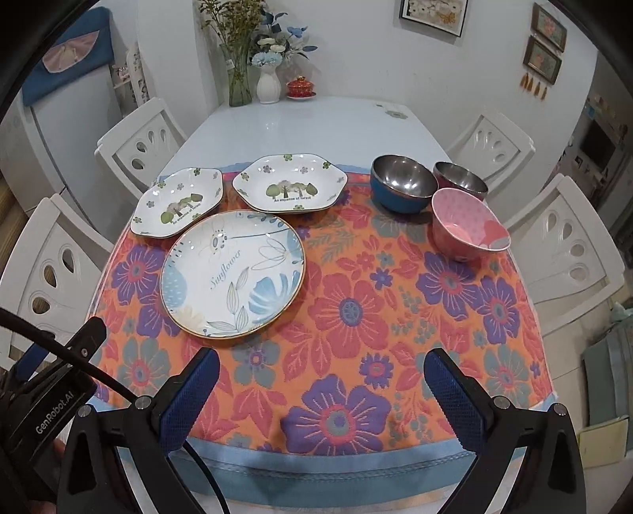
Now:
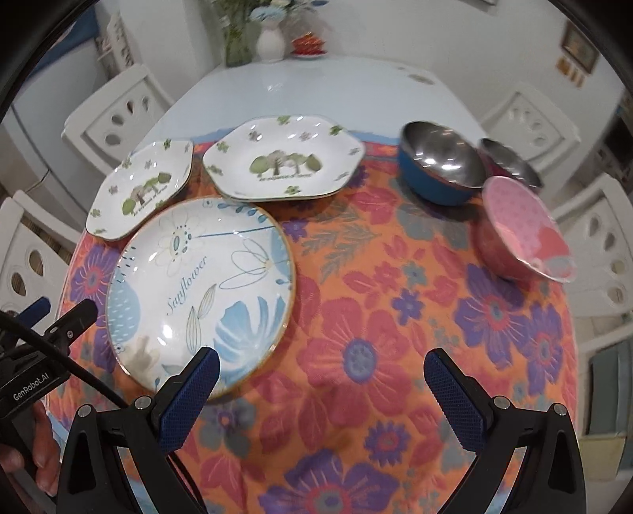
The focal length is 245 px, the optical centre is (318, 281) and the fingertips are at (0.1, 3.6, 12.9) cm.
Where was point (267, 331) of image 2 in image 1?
[287, 294]
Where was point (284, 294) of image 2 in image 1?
[298, 268]
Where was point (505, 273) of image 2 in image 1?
[453, 254]
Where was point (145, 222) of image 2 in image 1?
[189, 227]
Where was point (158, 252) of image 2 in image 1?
[200, 248]
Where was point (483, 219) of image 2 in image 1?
[433, 219]
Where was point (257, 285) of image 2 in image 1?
[278, 266]
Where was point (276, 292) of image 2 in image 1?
[292, 270]
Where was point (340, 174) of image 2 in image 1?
[330, 196]
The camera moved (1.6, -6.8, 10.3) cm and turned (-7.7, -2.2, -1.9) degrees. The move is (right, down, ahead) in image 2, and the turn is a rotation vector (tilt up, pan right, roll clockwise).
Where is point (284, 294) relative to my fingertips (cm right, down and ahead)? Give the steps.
Same point in image 1: (298, 268)
Lens distortion: small
Without the rotation = (298, 268) rotated by (7.7, 2.2, 1.9) degrees = (308, 234)
Disparity in y = 234 − 294 = -60 px
Pixels from centre = 234 − 281 = -47 px
Depth = (focal length × move down − pixels from centre × move ahead) / disparity = (245 × (-6.8) − (-47) × 10.3) / (-60) = (-1666 − (-484.1)) / (-60) = -1181.9 / (-60) = 19.7 cm
Right of the camera = (x − centre x) × depth / focal length = (284 − 318) × 19.7 / 245 = -2.7 cm
Down from the camera = (y − centre y) × depth / focal length = (294 − 281) × 19.7 / 245 = 1.0 cm
Offset = (right, down, depth) − fingertips = (-2.7, 1.0, 19.7) − (0.1, 3.6, 12.9) = (-2.8, -2.6, 6.8) cm
Is that point where the fingertips would close? no
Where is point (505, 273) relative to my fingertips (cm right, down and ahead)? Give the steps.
Same point in image 1: (453, 254)
Lens distortion: significant, but it mostly cancels in the depth
Without the rotation = (453, 254) rotated by (7.7, 2.2, 1.9) degrees = (470, 224)
Disparity in y = 224 − 273 = -49 px
Pixels from centre = 224 − 281 = -57 px
Depth = (focal length × move down − pixels from centre × move ahead) / disparity = (245 × (-6.8) − (-57) × 10.3) / (-49) = (-1666 − (-587.1)) / (-49) = -1078.9 / (-49) = 22.0 cm
Right of the camera ≈ 21.3 cm
Down from the camera ≈ -0.9 cm
Offset = (right, down, depth) − fingertips = (21.3, -0.9, 22.0) − (0.1, 3.6, 12.9) = (21.2, -4.5, 9.1) cm
Is that point where the fingertips would close? no
